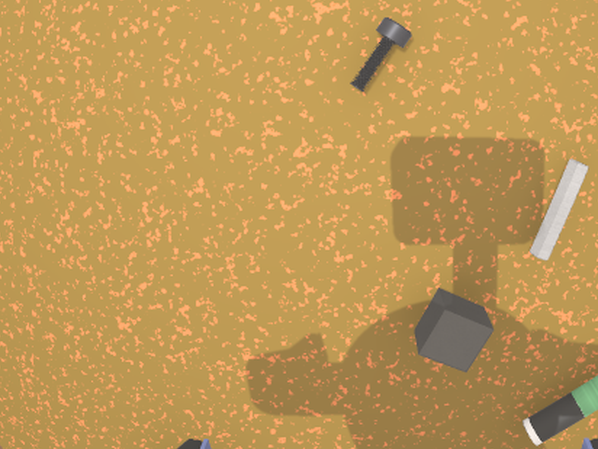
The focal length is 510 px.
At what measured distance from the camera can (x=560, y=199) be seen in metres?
0.174

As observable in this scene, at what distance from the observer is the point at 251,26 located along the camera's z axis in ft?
0.579

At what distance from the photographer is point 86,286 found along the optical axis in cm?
22.0

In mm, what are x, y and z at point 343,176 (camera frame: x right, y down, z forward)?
(16, -18, 190)

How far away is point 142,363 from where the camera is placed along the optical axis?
0.230 meters

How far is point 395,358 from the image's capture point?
212 mm

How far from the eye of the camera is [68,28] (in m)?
0.184

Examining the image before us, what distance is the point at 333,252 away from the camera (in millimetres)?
200

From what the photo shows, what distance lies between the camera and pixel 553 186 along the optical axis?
180 millimetres
